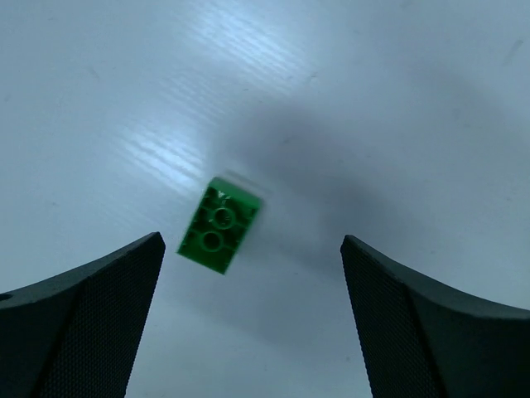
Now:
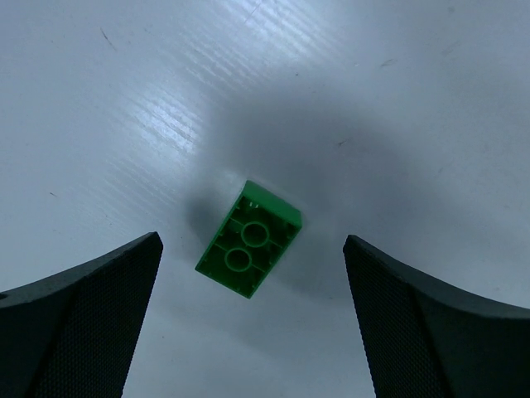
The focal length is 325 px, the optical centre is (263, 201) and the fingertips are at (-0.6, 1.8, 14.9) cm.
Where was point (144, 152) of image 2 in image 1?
[129, 160]
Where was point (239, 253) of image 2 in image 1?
[212, 235]
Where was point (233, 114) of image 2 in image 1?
[198, 124]
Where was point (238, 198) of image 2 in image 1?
[208, 189]
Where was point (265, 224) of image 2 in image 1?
[232, 209]
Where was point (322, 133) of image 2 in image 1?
[271, 133]
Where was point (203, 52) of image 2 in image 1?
[171, 78]
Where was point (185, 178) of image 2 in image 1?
[164, 180]
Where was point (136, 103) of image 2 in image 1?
[120, 122]
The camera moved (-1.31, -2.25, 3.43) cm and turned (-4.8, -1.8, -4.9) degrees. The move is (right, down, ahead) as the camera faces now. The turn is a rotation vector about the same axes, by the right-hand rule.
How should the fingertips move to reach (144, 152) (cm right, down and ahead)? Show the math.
Same point in image 1: (129, 160)
Lens distortion: small
Corrected for the turn = (129, 160) rotated by (4.8, 1.8, 4.9) degrees = (144, 122)
Disparity in y = 122 - 152 = -30 px
Pixels from centre = 122 - 201 = -79 px
Depth = (focal length * move down - pixels from centre * move ahead) / disparity = (325 * (-2.25) - (-79) * 3.43) / (-30) = (-731.25 - (-270.97)) / (-30) = -460.28 / (-30) = 15.3 cm
Right of the camera = (x - centre x) * depth / focal length = (144 - 263) * 15.3 / 325 = -5.6 cm
Down from the camera = (y - centre y) * depth / focal length = (152 - 201) * 15.3 / 325 = -2.3 cm
Offset = (right, down, depth) - fingertips = (-5.6, -2.3, 15.3) - (-0.6, 1.8, 14.9) = (-5.0, -4.1, 0.4) cm
Between the fingers? no
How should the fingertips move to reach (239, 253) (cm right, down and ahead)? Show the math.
Same point in image 1: (212, 235)
Lens distortion: small
Corrected for the turn = (212, 235) rotated by (4.8, 1.8, 4.9) degrees = (221, 204)
Disparity in y = 204 - 253 = -49 px
Pixels from centre = 204 - 201 = 3 px
Depth = (focal length * move down - pixels from centre * move ahead) / disparity = (325 * (-2.25) - 3 * 3.43) / (-49) = (-731.25 - 10.29) / (-49) = -741.54 / (-49) = 15.1 cm
Right of the camera = (x - centre x) * depth / focal length = (239 - 263) * 15.1 / 325 = -1.1 cm
Down from the camera = (y - centre y) * depth / focal length = (253 - 201) * 15.1 / 325 = 2.4 cm
Offset = (right, down, depth) - fingertips = (-1.1, 2.4, 15.1) - (-0.6, 1.8, 14.9) = (-0.5, 0.6, 0.2) cm
Between the fingers? yes
